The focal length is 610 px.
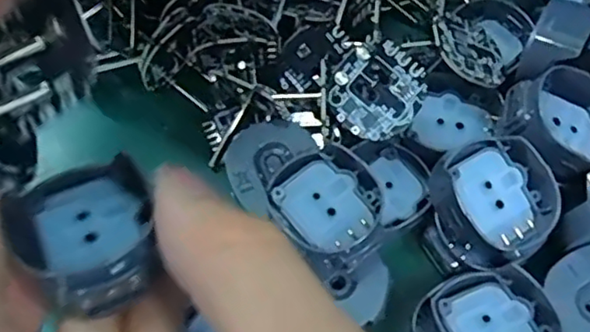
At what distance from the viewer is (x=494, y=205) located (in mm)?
146

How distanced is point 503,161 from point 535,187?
10 mm

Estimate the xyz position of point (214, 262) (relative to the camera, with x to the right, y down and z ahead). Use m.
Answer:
(-0.012, 0.014, 0.087)

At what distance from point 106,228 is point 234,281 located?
3.4 cm

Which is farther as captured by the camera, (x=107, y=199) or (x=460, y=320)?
(x=460, y=320)

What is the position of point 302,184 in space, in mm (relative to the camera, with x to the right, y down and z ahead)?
(2, 4, 147)

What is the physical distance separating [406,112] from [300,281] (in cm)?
8.1

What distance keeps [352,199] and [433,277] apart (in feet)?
0.107

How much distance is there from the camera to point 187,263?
0.295 ft

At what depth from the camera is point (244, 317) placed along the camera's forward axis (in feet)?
0.265

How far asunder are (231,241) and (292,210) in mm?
57

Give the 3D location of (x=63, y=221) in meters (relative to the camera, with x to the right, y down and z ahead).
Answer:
(-0.041, 0.010, 0.108)

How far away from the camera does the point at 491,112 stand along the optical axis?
0.556ft

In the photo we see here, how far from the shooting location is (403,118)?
0.151 m

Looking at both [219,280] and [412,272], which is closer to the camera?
[219,280]

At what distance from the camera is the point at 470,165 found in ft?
0.482

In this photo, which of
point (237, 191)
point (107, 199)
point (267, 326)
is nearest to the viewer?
point (267, 326)

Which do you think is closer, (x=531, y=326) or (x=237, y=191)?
(x=531, y=326)

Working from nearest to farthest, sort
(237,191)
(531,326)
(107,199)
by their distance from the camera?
(107,199) < (531,326) < (237,191)

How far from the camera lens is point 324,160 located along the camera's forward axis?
0.149 m

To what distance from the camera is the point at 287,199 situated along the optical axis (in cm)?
14.5

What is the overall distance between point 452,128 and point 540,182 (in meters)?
0.029

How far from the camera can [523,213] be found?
0.148m
